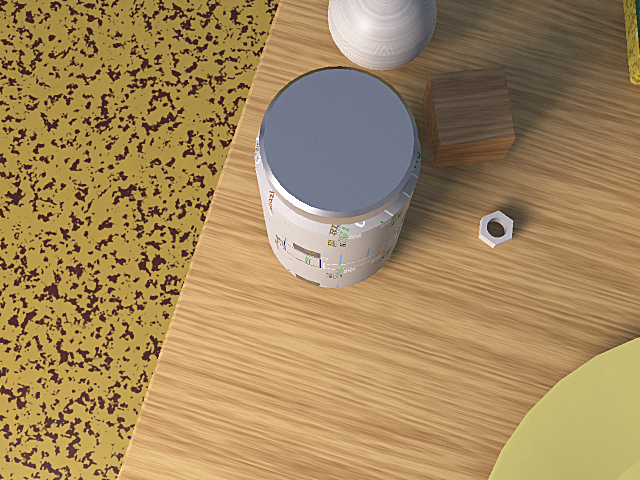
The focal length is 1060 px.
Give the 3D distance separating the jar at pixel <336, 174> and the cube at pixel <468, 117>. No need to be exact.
roughly 0.14 m
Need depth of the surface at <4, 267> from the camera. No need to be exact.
Somewhere near 1.48 m.
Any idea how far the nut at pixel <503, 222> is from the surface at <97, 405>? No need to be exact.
approx 1.00 m
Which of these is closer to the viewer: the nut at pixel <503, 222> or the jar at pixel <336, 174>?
Closer: the jar
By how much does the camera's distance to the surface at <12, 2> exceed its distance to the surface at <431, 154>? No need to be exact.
I'd say 1.01 m.
